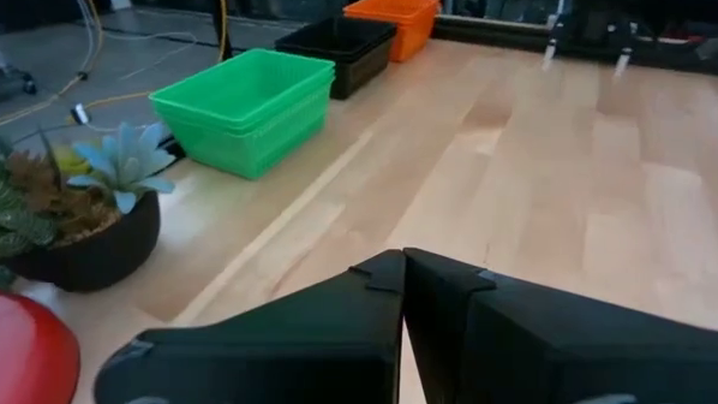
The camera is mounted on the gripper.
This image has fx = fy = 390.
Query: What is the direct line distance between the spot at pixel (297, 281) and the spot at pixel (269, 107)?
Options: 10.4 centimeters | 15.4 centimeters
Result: 15.4 centimeters
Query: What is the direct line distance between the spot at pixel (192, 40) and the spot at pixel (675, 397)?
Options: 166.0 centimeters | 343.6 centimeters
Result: 343.6 centimeters
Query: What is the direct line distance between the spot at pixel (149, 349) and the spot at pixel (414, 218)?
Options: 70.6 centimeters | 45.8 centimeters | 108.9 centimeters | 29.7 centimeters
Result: 29.7 centimeters
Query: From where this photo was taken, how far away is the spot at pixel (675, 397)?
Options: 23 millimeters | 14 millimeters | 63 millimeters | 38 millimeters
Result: 38 millimeters
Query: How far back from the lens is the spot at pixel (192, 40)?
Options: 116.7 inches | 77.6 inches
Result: 116.7 inches
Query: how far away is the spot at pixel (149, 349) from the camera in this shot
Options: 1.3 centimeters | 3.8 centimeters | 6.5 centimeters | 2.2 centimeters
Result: 3.8 centimeters
